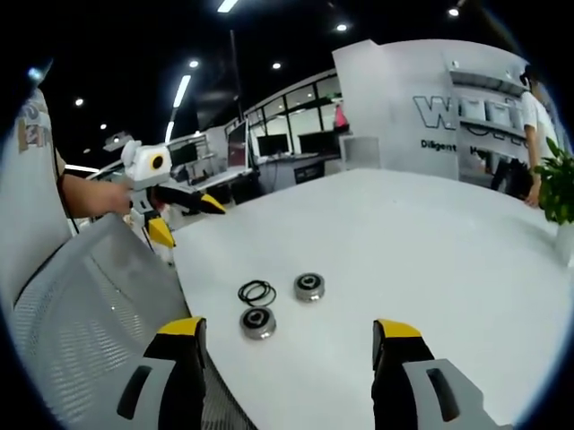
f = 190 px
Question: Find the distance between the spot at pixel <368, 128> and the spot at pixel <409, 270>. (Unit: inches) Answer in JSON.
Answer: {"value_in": 79.5}

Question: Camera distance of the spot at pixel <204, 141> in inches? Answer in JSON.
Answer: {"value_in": 128.8}

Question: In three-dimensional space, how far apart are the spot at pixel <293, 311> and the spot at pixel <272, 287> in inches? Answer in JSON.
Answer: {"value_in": 2.3}

